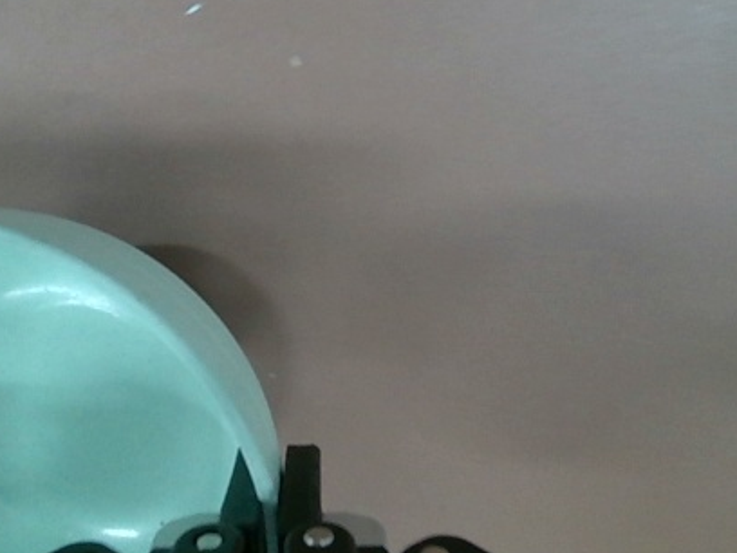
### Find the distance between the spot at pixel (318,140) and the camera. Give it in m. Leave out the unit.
0.351

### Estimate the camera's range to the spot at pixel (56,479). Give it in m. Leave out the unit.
0.197

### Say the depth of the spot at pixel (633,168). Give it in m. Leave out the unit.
0.342

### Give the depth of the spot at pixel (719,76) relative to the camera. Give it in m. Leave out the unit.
0.326

